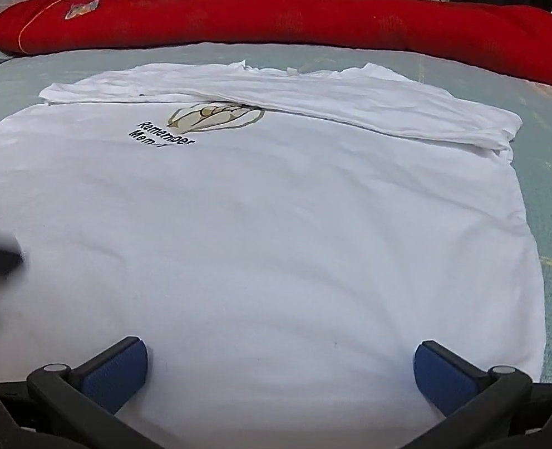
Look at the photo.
* **the surface at (185,250) or the surface at (358,166) farther away:** surface at (358,166)
* **estimated depth of the surface at (81,338) (meters):** 0.137
* **the surface at (40,286) depth (from camera) (meters):** 0.159
* **the surface at (375,211) distance to camera (meters):** 0.199
* **the surface at (354,396) observed depth (meters):** 0.120
* **depth at the surface at (237,218) (meters):** 0.197
* **estimated 3D distance, the surface at (375,211) to the surface at (81,338) (meters):** 0.143
